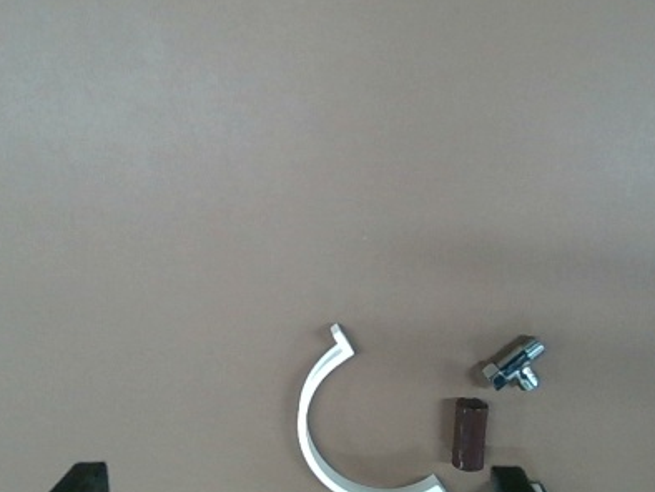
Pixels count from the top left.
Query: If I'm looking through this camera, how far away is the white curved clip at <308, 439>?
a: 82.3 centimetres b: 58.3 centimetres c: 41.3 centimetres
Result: b: 58.3 centimetres
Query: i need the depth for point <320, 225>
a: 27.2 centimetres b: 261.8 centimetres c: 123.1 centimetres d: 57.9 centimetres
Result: d: 57.9 centimetres
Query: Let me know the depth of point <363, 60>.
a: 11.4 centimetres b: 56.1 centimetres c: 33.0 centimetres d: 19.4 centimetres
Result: b: 56.1 centimetres
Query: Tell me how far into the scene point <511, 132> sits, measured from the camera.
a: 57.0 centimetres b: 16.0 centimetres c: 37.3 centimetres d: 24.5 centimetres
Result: a: 57.0 centimetres
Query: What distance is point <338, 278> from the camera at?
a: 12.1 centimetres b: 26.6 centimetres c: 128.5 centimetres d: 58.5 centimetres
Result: d: 58.5 centimetres
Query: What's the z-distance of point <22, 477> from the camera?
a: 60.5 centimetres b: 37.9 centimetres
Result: a: 60.5 centimetres
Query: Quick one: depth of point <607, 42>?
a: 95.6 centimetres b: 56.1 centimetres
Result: b: 56.1 centimetres
